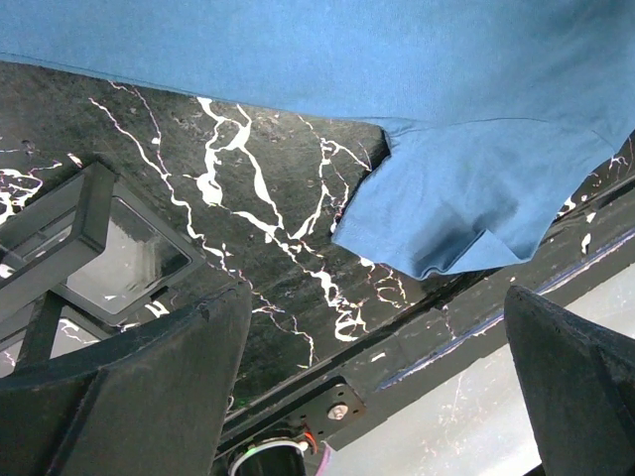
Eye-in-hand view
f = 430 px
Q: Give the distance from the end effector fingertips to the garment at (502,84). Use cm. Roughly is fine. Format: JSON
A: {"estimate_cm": 19}
